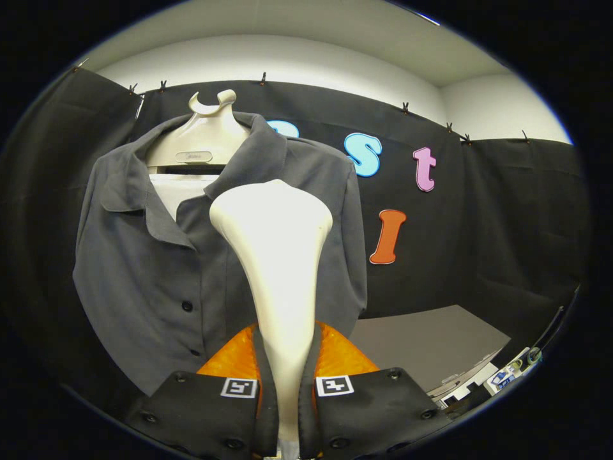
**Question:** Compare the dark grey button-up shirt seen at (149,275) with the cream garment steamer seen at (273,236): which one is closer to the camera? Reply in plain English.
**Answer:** Closer: the cream garment steamer

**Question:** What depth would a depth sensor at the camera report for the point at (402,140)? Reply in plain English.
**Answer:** Approximately 36.7 inches.

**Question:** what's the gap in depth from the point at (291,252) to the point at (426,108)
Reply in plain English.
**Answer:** 33.1 inches.

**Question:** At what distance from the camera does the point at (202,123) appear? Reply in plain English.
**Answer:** It's roughly 8.6 inches from the lens.

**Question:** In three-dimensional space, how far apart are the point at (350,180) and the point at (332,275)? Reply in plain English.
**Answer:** About 5.5 inches.

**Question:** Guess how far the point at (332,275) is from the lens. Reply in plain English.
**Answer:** I'd say 10.0 inches.

